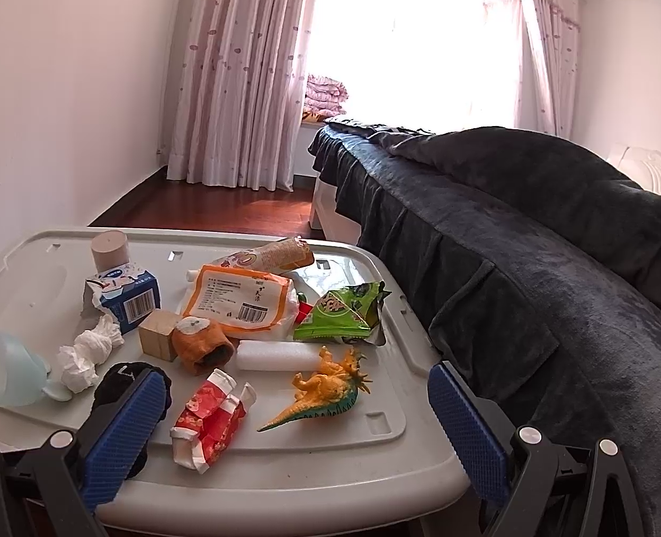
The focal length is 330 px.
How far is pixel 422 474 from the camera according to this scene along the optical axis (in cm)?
21.5

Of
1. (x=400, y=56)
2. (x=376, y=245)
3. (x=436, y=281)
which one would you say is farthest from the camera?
(x=400, y=56)

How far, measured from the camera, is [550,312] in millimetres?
240

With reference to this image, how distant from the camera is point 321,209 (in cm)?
134.8

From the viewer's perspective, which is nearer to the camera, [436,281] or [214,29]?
[436,281]

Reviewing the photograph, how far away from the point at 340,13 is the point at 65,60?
180.4cm

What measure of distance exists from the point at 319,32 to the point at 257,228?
1.444 m

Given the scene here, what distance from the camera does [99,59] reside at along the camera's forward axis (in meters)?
0.785

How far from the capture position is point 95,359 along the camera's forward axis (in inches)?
9.02

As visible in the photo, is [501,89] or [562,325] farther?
[501,89]

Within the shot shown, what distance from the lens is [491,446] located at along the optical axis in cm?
6.6

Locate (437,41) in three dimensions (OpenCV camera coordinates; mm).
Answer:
(874, -1750, 1983)

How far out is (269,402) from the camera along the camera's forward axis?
264 mm

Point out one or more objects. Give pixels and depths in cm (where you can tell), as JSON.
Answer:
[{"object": "window", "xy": [410, 55]}, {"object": "pink curtains", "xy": [240, 50], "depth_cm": 153.7}, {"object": "dark blanket", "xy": [559, 240], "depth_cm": 37.5}]

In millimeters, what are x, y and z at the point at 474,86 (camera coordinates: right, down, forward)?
(1231, -1510, 2219)

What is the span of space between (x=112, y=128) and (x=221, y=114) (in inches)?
30.05

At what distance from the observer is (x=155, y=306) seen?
1.060 ft

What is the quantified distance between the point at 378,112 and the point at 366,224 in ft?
6.061
